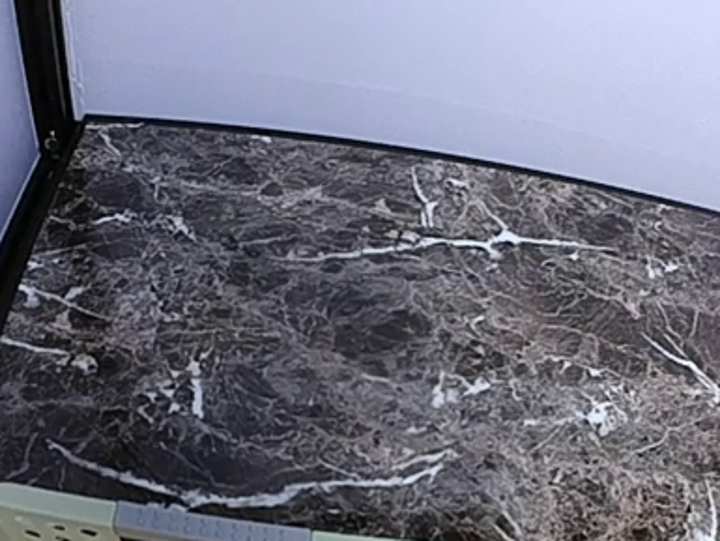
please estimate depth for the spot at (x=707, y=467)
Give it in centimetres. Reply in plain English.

The camera depth at the spot at (x=707, y=467) is 39.8 cm.

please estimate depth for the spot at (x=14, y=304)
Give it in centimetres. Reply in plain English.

The camera depth at the spot at (x=14, y=304) is 37.6 cm.

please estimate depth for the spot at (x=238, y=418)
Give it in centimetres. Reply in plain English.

The camera depth at the spot at (x=238, y=418) is 35.8 cm.

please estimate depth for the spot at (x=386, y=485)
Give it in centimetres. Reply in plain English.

The camera depth at the spot at (x=386, y=485) is 34.8 cm.

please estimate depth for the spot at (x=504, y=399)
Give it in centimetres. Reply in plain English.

The camera depth at the spot at (x=504, y=399) is 40.3 cm.

